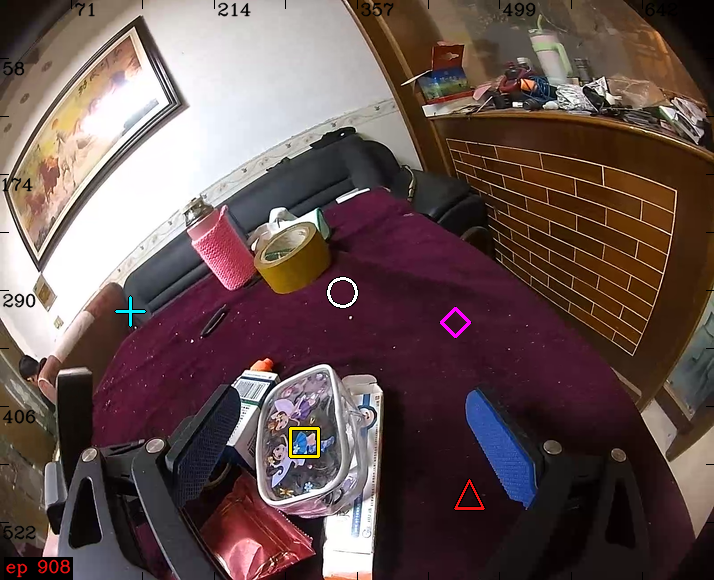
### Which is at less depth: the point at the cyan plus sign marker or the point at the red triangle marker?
point at the red triangle marker

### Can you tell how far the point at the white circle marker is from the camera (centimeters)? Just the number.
31.9

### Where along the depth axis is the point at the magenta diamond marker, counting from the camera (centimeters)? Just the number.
21.3

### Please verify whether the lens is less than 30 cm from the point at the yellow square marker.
yes

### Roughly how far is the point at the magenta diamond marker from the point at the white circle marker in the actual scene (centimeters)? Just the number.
14.6

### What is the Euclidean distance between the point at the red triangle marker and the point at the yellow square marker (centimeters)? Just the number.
10.0

